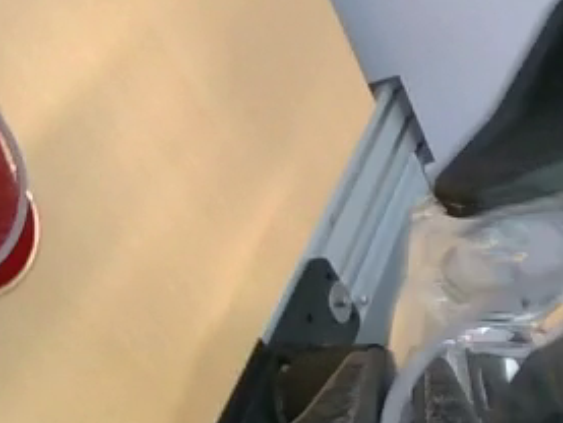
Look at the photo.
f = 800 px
### depth from camera for the spot at (x=19, y=324)
Measure in cm. No need to be exact.
35 centimetres

### Please compare the spot at (x=218, y=348) and the spot at (x=433, y=45) and say which is nearer to the camera.
the spot at (x=218, y=348)

### Could you estimate how far the spot at (x=366, y=173) is from the camera (cm)? No need to be exact.
65 centimetres

### In the actual world, the spot at (x=210, y=186) is how far from the spot at (x=218, y=348) (cm)? No need to be exact.
9 centimetres

### What depth does the camera see the spot at (x=210, y=186) at (cm)? No need to be exact.
48 centimetres

### How far from the camera would you say the spot at (x=200, y=82) is (cm)? No need to be exact.
48 centimetres

